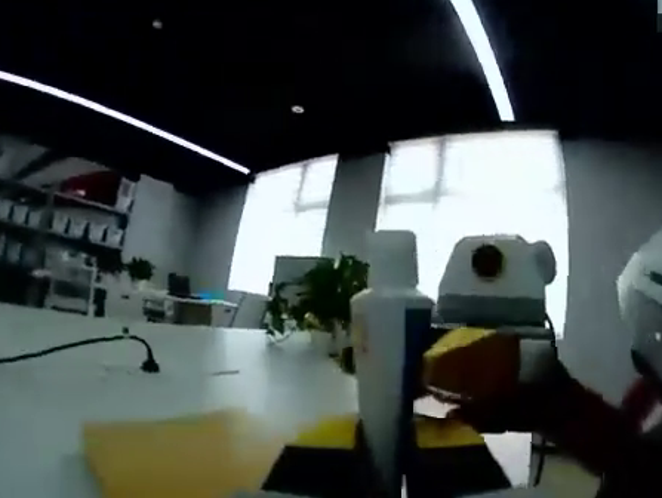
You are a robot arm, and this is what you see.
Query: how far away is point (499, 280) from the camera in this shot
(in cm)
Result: 17.4 cm
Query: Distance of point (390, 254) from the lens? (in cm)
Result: 9.8 cm
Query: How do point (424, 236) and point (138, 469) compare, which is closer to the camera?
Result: point (138, 469)
